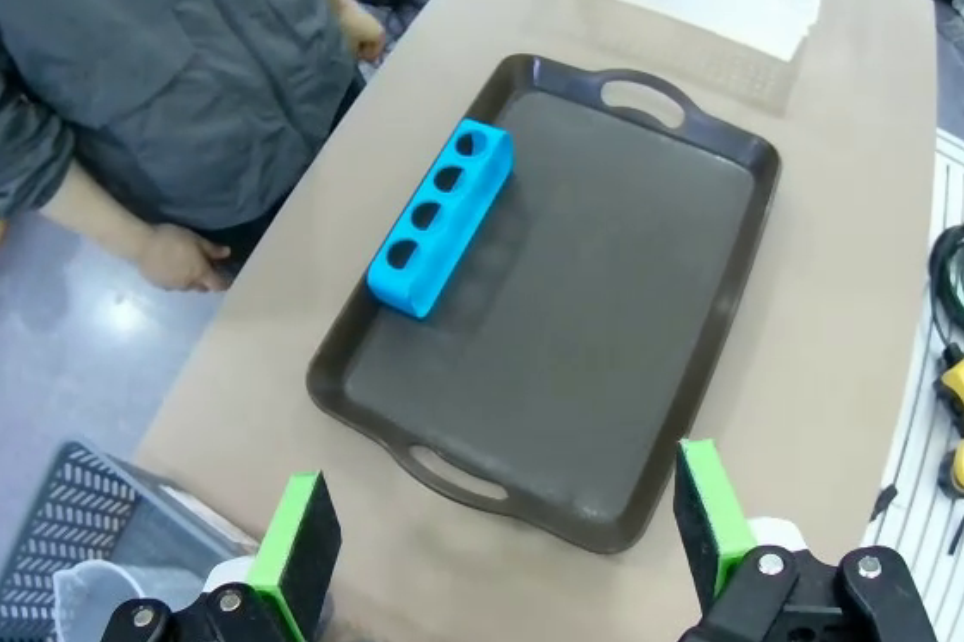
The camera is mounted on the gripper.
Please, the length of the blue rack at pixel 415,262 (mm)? Around 173 millimeters, longest side.
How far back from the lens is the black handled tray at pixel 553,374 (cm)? The depth is 48.8 centimeters.
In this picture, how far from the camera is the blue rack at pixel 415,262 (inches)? 18.9 inches from the camera.
